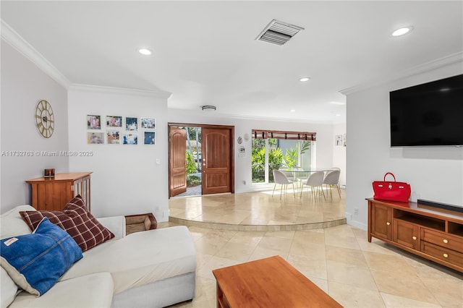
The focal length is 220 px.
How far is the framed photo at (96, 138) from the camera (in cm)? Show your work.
Opposite edges: (87, 138), (104, 138)
Physical size ≈ 27.6 cm
Apparent size = 104 − 87 = 17 px
Depth = focal length × physical size / apparent size = 220 × 27.6 / 17 = 357.2 cm
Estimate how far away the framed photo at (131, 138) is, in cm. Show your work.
Opposite edges: (122, 139), (137, 139)
Physical size ≈ 26.9 cm
Apparent size = 137 − 122 = 15 px
Depth = focal length × physical size / apparent size = 220 × 26.9 / 15 = 394.5 cm
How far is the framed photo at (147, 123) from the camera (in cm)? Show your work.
Opposite edges: (140, 123), (155, 123)
Physical size ≈ 26.2 cm
Apparent size = 155 − 140 = 15 px
Depth = focal length × physical size / apparent size = 220 × 26.2 / 15 = 384.3 cm
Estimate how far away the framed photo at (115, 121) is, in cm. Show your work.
Opposite edges: (106, 121), (122, 121)
Physical size ≈ 27.6 cm
Apparent size = 122 − 106 = 16 px
Depth = focal length × physical size / apparent size = 220 × 27.6 / 16 = 379.5 cm
